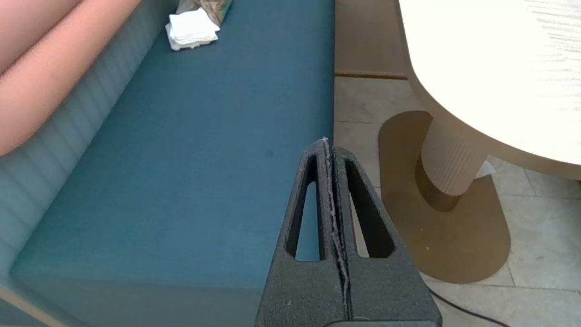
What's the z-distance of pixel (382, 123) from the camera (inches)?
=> I'd estimate 55 in.
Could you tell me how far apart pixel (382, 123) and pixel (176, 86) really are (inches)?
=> About 33 in, straight-line.
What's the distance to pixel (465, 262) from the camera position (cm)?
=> Roughly 103 cm.
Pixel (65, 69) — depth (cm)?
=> Roughly 59 cm from the viewpoint.
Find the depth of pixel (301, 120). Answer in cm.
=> 79 cm.
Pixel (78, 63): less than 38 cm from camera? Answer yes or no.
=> No
